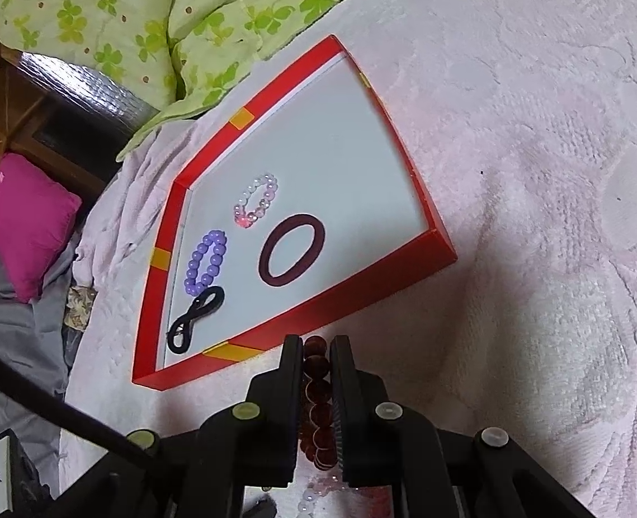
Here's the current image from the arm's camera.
From the viewpoint of this photo, the spot at [321, 92] is 11.5 in away.
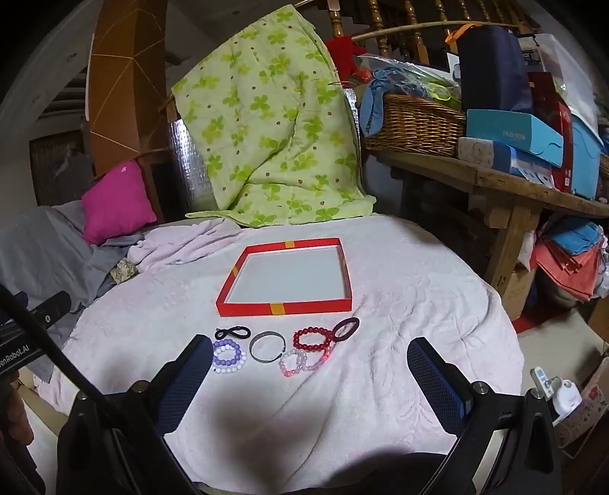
From the viewpoint of this photo, the spot at [301, 441] is 9.2 in away.
